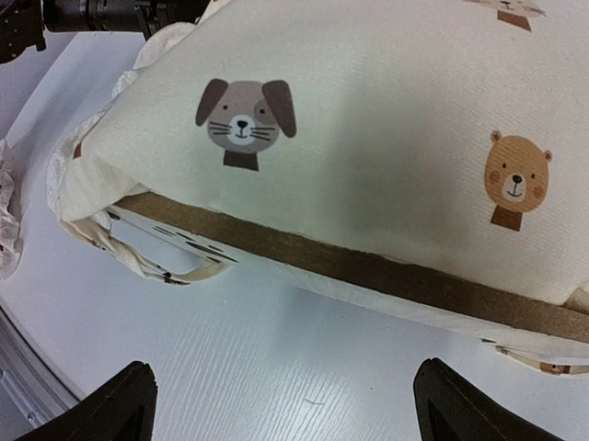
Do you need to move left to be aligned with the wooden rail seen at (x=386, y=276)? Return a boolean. False
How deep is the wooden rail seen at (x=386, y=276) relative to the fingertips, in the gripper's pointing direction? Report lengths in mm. 22
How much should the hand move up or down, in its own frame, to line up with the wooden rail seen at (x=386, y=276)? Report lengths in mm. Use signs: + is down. -27
